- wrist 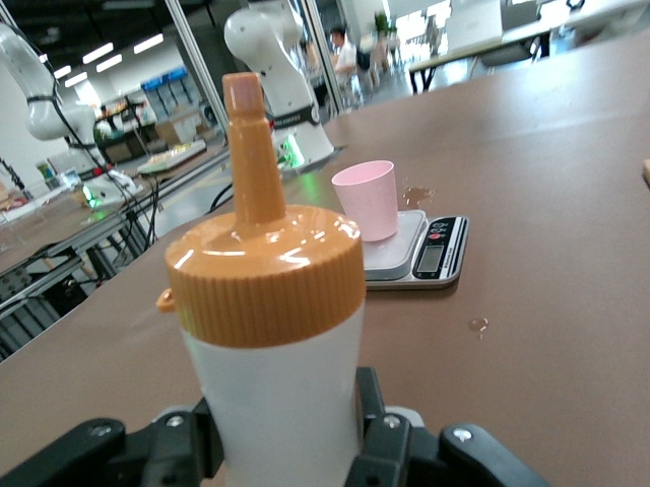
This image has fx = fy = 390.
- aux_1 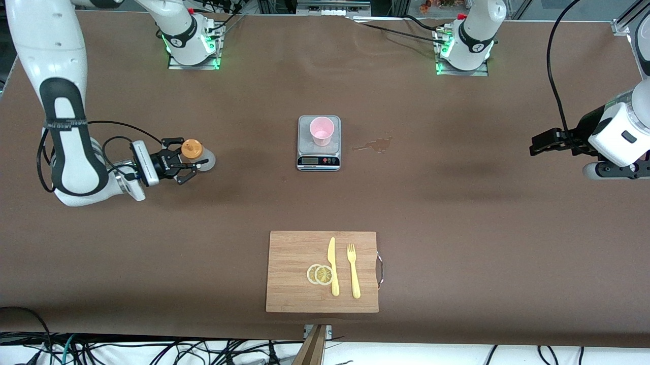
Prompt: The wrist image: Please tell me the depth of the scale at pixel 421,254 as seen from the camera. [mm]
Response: around 462 millimetres

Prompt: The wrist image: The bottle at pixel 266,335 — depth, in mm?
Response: around 83 millimetres

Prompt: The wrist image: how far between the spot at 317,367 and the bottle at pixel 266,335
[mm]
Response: around 16 millimetres

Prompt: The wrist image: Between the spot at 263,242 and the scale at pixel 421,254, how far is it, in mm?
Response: around 392 millimetres

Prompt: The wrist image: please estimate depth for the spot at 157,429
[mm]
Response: around 112 millimetres

